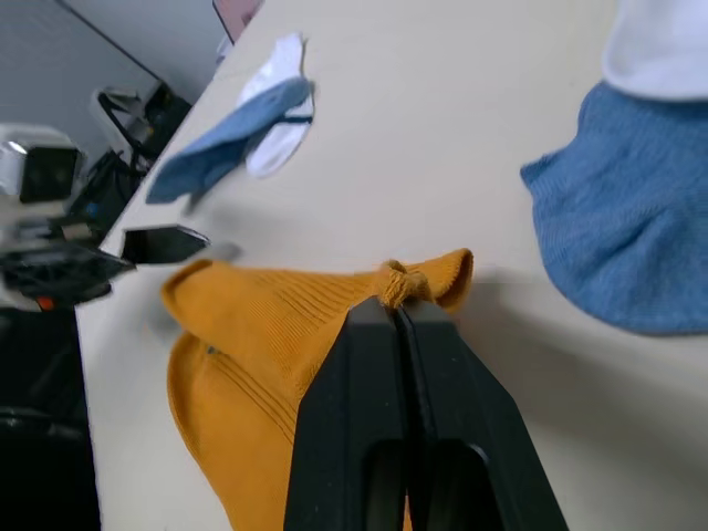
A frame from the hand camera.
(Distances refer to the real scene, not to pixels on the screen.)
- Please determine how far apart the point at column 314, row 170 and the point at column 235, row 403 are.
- 16.0cm.
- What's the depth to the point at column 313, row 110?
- 34.9cm.
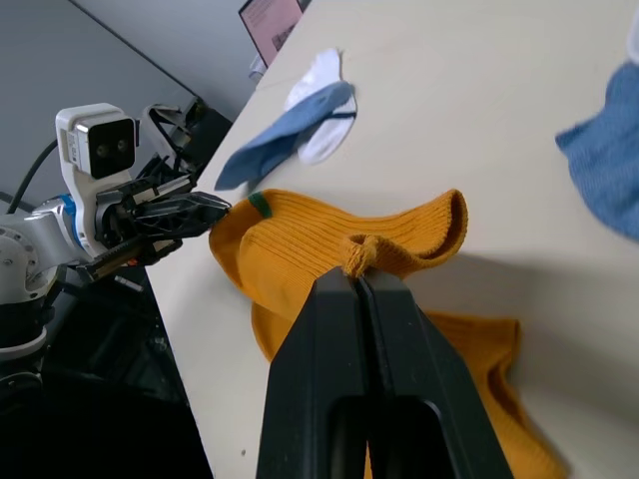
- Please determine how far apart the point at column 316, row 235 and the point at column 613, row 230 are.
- 12.4cm.
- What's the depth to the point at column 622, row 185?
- 15.2cm.
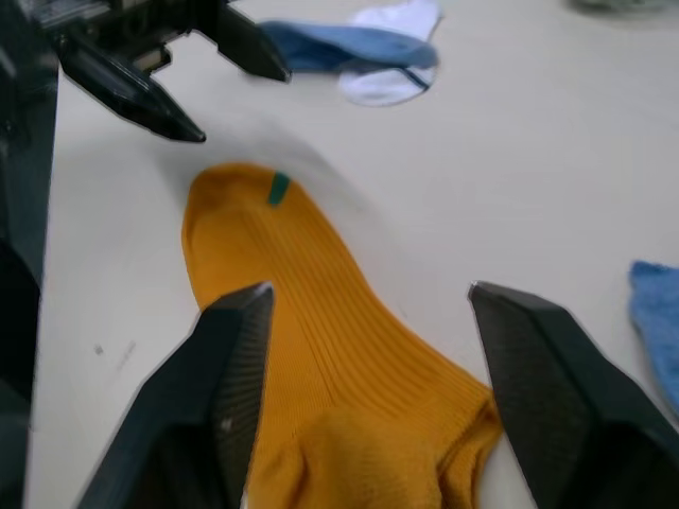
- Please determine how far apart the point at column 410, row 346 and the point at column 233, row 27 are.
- 19.7cm.
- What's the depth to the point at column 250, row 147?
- 29.7cm.
